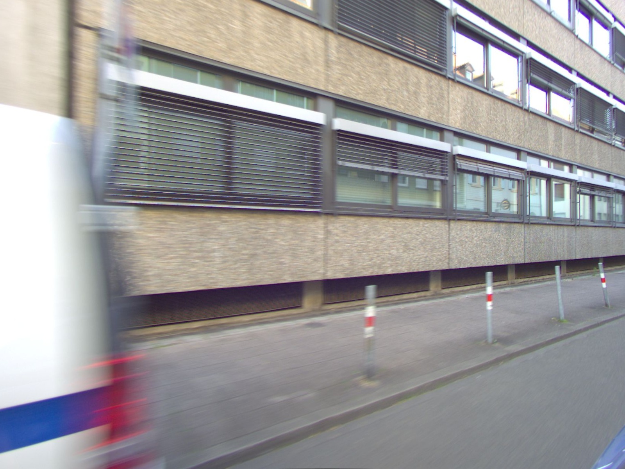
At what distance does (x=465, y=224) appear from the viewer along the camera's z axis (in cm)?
881

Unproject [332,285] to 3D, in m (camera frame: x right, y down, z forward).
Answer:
(0.37, 0.90, 7.14)

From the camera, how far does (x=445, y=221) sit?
8398 mm

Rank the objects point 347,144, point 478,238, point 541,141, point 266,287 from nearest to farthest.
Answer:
point 266,287 → point 347,144 → point 478,238 → point 541,141

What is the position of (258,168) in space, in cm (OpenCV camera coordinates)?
(-80, -94, 577)

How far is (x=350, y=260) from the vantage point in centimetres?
685

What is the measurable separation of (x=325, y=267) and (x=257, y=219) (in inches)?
58.6

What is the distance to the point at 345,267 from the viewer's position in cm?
681

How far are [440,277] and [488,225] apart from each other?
73.4 inches

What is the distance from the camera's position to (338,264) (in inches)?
264

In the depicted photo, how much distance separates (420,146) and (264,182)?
3.61m

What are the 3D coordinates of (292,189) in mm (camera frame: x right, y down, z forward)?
(-305, -675, 6053)

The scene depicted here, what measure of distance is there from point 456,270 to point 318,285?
13.3 ft

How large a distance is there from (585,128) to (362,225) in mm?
10711

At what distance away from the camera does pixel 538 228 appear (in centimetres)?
1078

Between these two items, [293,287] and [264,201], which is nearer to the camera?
[264,201]

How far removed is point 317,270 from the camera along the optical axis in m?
6.46

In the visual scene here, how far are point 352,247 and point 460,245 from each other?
10.6ft

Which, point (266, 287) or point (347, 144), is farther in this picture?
point (347, 144)

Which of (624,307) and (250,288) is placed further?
(624,307)

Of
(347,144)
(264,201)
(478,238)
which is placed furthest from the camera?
(478,238)

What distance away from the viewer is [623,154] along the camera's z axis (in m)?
14.7

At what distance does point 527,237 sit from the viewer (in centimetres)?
1047
